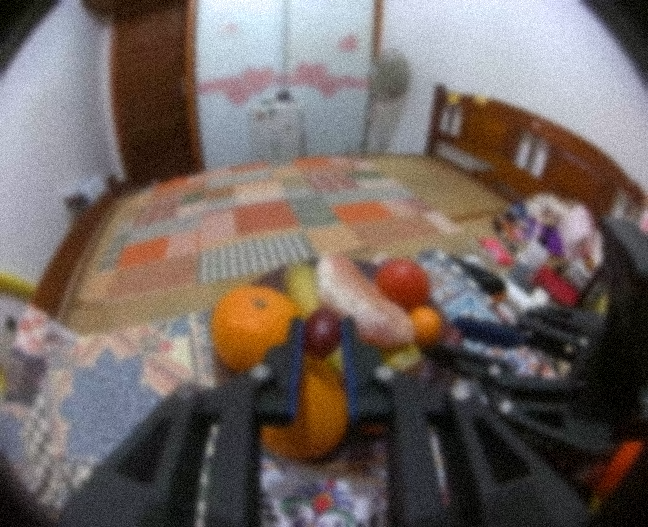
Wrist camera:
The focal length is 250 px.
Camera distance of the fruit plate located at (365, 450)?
0.119 metres.
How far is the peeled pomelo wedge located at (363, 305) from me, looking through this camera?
0.152 metres.
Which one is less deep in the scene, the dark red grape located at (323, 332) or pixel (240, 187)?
The dark red grape located at (323, 332).
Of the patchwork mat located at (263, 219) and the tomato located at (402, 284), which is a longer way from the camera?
The patchwork mat.
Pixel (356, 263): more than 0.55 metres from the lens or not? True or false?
False.
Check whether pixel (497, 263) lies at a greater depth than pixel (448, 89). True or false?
False.
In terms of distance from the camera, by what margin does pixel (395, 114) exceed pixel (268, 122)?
0.284 metres.
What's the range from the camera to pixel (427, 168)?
1.249 metres.
